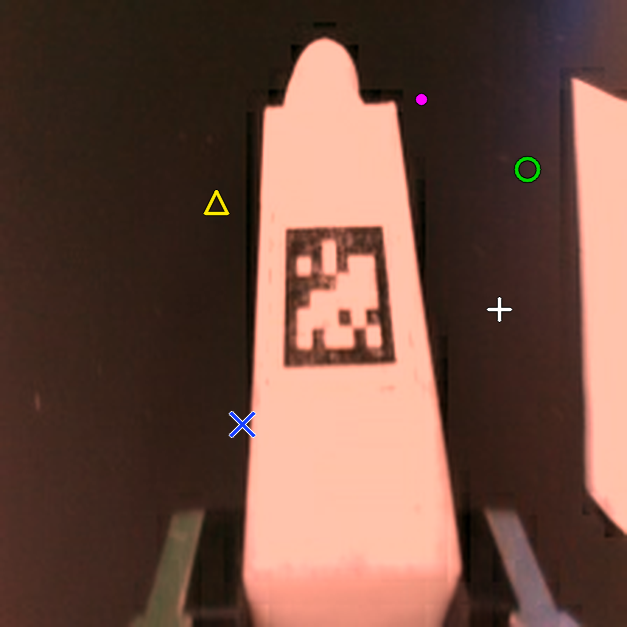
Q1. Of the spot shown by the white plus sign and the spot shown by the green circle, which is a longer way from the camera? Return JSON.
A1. {"result": "spot shown by the green circle"}

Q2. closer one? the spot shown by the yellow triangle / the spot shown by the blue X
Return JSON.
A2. {"result": "spot shown by the blue X"}

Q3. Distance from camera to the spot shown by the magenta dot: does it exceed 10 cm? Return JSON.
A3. {"result": true}

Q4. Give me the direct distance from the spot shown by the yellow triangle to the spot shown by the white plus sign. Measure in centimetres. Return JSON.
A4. {"result_cm": 9.0}

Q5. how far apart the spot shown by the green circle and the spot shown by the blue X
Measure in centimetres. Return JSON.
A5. {"result_cm": 12.1}

